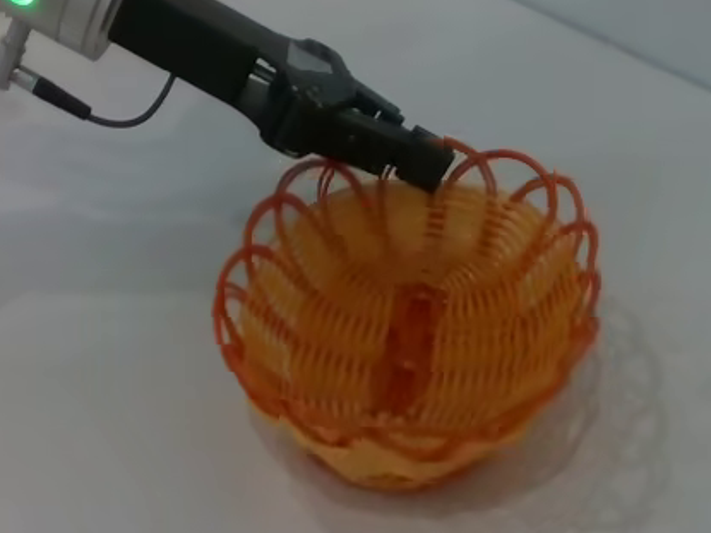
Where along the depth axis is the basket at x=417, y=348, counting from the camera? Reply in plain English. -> From the viewpoint of this photo, the basket at x=417, y=348 is 35.6 cm away.
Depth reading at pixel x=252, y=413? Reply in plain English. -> The camera sees pixel x=252, y=413 at a depth of 33.9 cm.
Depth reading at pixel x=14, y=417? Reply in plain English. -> Pixel x=14, y=417 lies at roughly 33.8 cm from the camera.
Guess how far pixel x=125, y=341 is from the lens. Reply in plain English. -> Pixel x=125, y=341 sits 37.2 cm from the camera.
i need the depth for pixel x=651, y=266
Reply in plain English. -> The scene depth at pixel x=651, y=266 is 41.1 cm.
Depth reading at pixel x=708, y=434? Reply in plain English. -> The range from the camera to pixel x=708, y=434 is 32.9 cm.
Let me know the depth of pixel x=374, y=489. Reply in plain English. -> By my estimate, pixel x=374, y=489 is 30.9 cm from the camera.
